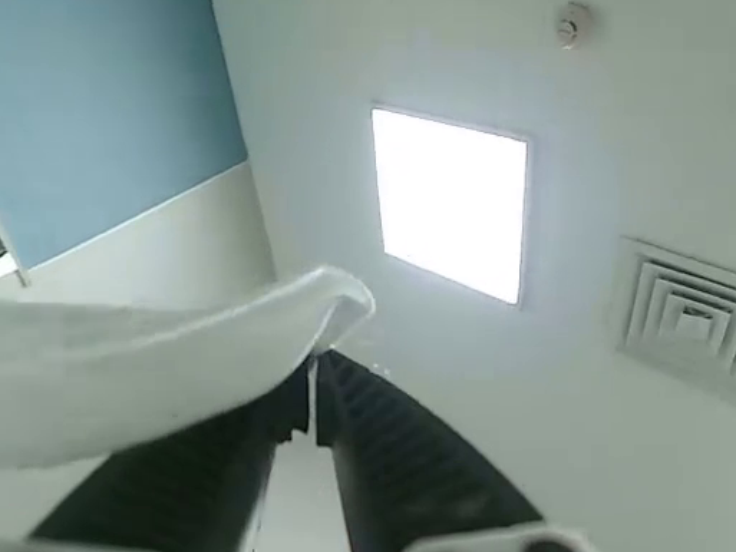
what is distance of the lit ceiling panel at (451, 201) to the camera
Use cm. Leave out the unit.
109.1
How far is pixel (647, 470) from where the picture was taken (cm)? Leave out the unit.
112.6
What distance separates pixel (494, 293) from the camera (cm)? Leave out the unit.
113.6
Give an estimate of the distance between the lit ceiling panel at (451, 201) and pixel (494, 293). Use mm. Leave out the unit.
181
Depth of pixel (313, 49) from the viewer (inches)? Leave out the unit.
44.2
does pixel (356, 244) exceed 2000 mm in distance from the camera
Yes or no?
no
